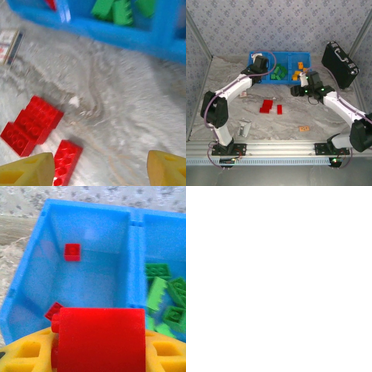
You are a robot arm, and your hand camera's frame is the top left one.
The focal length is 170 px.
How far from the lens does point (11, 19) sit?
0.429 m

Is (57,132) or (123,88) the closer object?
(123,88)

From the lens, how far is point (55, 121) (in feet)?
0.921

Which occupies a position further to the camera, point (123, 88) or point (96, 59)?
point (96, 59)

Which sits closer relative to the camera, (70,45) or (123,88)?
(123,88)

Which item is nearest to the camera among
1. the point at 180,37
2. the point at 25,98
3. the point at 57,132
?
the point at 180,37

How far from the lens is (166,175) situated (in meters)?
0.066

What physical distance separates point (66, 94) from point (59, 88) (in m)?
0.021

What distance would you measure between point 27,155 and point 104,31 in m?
0.233

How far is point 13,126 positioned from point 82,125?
0.413ft

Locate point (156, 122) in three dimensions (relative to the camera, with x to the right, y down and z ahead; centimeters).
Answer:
(8.7, 4.0, 22.8)

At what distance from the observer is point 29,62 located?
359mm

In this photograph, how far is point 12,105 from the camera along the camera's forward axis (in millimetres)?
345

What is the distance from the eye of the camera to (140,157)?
22.3 centimetres

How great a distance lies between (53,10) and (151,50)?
0.778 feet

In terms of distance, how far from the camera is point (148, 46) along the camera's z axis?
20.4 centimetres

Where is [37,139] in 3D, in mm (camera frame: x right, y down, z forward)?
(-89, 75, 272)

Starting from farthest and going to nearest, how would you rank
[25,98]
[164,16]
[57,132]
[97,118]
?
[25,98] → [57,132] → [97,118] → [164,16]

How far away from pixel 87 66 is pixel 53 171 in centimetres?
22.7

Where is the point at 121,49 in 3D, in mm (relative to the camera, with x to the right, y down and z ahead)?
(48, -72, 281)

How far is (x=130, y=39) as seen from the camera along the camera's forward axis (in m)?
0.217

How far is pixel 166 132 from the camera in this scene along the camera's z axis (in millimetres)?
219

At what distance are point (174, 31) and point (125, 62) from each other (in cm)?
10.5
